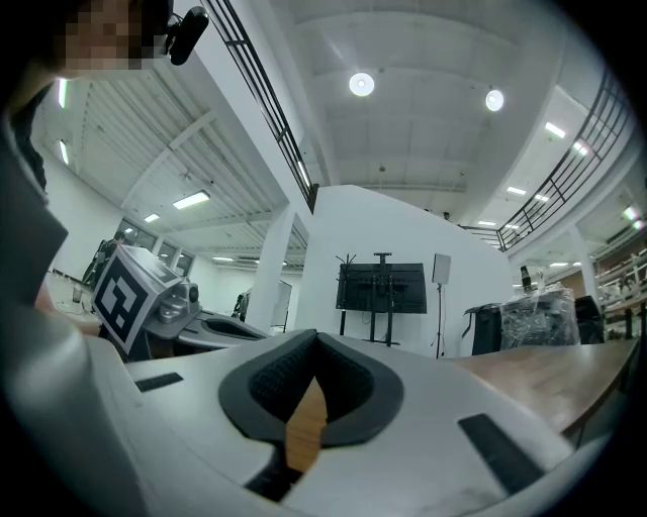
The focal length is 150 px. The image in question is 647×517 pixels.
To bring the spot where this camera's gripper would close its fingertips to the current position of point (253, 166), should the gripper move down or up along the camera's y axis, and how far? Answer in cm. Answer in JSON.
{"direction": "up", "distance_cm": 109.9}

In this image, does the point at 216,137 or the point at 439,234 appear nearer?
the point at 216,137

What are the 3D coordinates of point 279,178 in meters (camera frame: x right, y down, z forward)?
(-0.514, -0.984, 1.765)

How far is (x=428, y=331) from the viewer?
1.818 metres

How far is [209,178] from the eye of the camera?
6.302ft

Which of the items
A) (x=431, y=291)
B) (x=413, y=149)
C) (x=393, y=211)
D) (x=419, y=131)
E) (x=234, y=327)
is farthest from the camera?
(x=413, y=149)

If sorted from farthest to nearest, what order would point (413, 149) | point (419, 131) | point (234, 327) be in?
1. point (413, 149)
2. point (419, 131)
3. point (234, 327)

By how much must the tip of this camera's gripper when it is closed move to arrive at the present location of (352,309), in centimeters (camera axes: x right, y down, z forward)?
(42.1, 63.9, 178.9)

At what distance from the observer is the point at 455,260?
208.5cm

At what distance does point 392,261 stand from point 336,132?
3949 millimetres

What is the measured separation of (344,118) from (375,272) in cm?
412.7

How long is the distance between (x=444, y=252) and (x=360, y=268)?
155.6 cm

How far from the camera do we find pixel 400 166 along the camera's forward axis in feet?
14.042

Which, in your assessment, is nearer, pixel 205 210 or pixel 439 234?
pixel 439 234

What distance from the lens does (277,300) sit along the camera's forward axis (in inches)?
113.06

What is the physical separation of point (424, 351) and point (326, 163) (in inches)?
185.15

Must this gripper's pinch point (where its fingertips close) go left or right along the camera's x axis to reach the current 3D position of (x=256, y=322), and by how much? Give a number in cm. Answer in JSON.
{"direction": "left", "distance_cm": 70.2}

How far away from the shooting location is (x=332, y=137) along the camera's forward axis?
3840mm

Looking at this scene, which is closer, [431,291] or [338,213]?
[431,291]

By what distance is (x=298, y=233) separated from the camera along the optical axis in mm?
3199

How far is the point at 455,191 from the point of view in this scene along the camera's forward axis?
4.371 meters

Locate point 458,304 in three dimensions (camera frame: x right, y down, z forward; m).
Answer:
(2.153, 0.753, 1.840)

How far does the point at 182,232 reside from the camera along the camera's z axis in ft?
11.921

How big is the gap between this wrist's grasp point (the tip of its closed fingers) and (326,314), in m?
2.311

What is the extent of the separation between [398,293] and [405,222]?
54.86 inches

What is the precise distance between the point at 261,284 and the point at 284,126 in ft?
7.917

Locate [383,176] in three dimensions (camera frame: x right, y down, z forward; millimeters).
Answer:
(2232, -2834, 4801)
